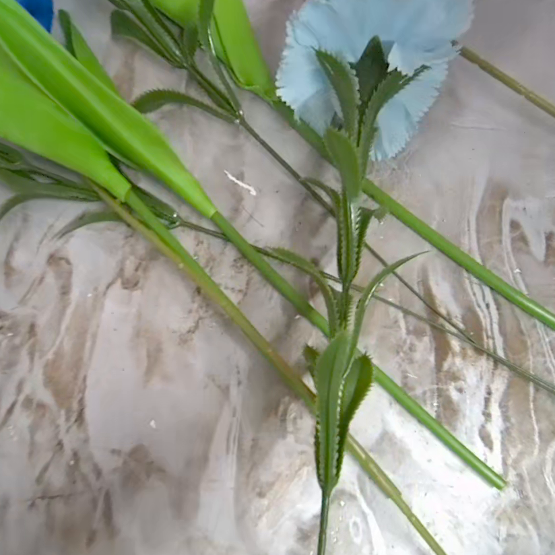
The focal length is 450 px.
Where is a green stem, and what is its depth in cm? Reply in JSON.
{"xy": [374, 192], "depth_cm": 20.9}
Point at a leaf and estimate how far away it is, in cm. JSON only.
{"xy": [153, 99], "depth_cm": 21.6}
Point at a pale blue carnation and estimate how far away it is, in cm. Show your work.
Location: (409, 7)
Endpoints: (304, 5), (445, 76)
Apparent span = sqrt((445 - 304)^2 + (76 - 5)^2) = 158 px
Physical span ≈ 6.0 cm
Distance from the camera = focal length * physical span / apparent span = 450 * 6.0 / 158 = 17.1 cm
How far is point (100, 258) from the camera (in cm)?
20.4
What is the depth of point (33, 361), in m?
0.195
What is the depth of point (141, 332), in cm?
19.8
